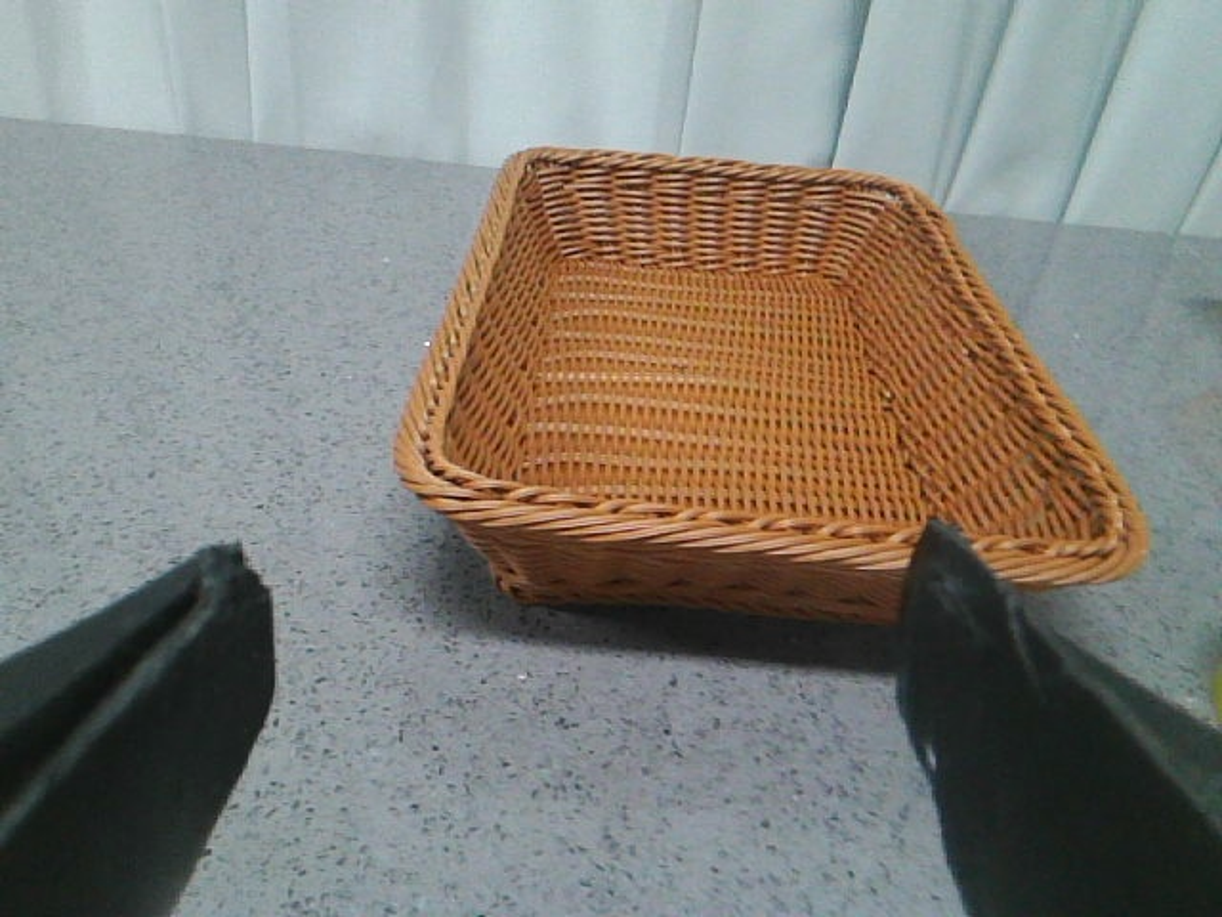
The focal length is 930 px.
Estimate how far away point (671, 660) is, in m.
0.317
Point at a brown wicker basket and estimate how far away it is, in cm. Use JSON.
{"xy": [764, 554], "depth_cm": 27.5}
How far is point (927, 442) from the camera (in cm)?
40.7
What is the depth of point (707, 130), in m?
0.689
